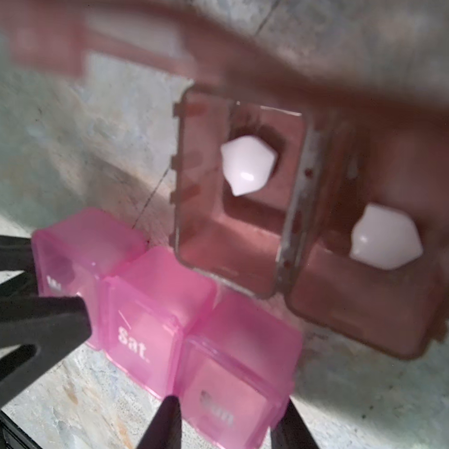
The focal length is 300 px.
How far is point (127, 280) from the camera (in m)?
0.090
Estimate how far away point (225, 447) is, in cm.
8.8
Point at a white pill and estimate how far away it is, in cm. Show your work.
Position in the image: (249, 156)
Edge pixels: (223, 170), (276, 156)
Apparent span = √((276 − 223)² + (170 − 156)²) = 55 px
Real span ≈ 1.4 cm
Distance from the camera = focal length × real span / apparent span = 300 × 1.4 / 55 = 7.6 cm
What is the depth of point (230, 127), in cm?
7.7
